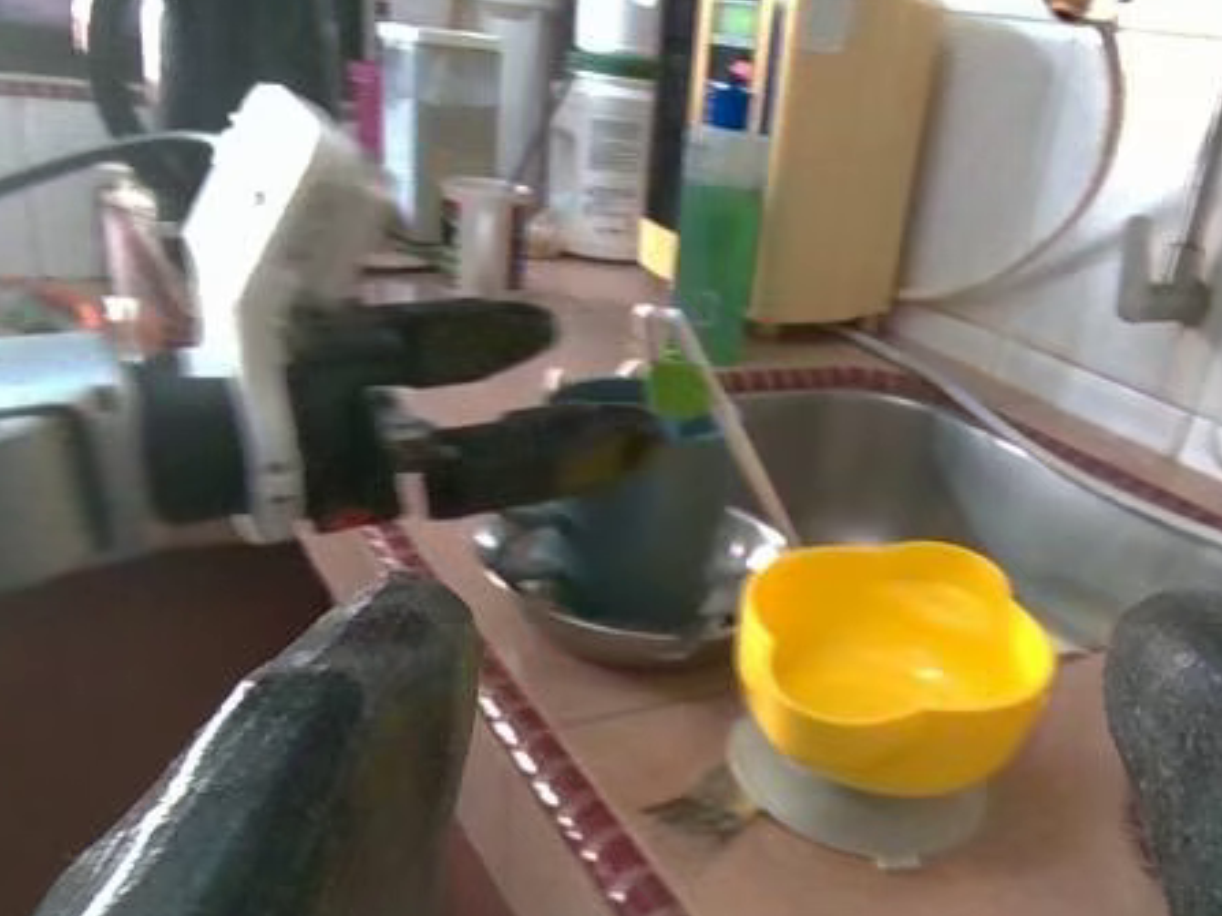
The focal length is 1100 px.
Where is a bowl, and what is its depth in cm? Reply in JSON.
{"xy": [892, 663], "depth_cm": 42.6}
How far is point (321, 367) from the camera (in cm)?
30.5
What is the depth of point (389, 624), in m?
0.088
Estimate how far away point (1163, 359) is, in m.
0.805
